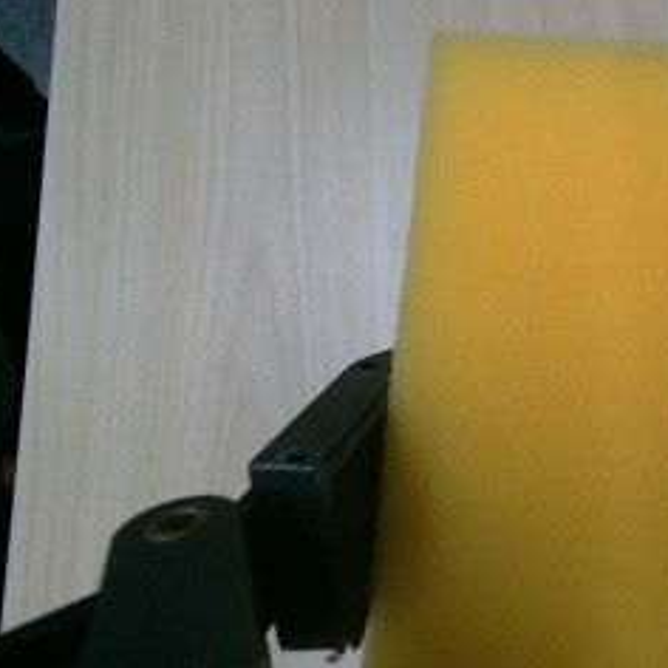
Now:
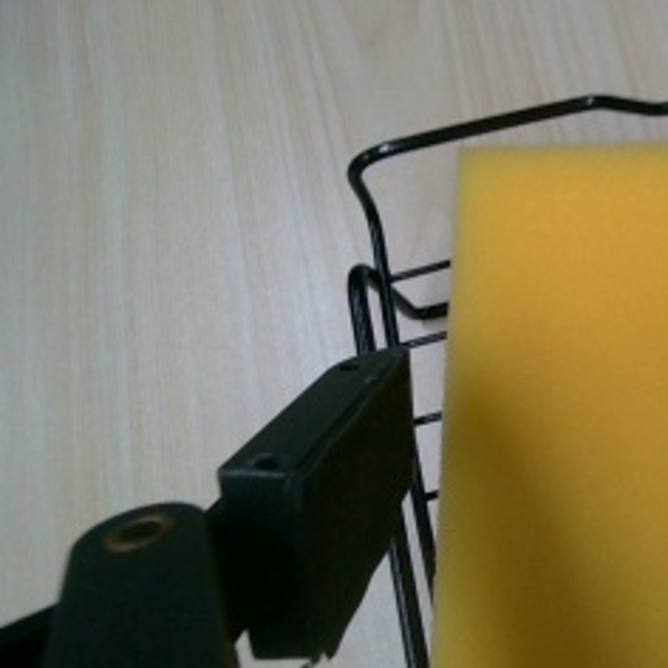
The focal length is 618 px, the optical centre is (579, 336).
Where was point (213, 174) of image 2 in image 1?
[601, 34]
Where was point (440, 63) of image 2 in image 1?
out of view
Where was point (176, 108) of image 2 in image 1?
out of view
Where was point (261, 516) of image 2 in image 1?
on the gripper
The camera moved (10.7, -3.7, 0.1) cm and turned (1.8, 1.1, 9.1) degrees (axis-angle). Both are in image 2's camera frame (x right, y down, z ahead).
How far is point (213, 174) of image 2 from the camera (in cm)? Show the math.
In image 1: (601, 34)
Lens distortion: small
Without the rotation = (601, 34) rotated by (-1.8, -1.1, -9.1) degrees = (543, 59)
Shift in x = 543 − 213 = 330 px
Pixels from centre = 543 − 579 = -36 px
Depth = (focal length × move right − pixels from centre × move ahead) ÷ shift = (618 × 10.7 − (-36) × 0.1) ÷ 330 = (6612.6 − (-3.6)) ÷ 330 = 6616.2 ÷ 330 = 20.0 cm
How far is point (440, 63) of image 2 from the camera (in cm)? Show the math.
In image 1: out of view, so can't triangulate
Depth by eye ≈ 20.1 cm
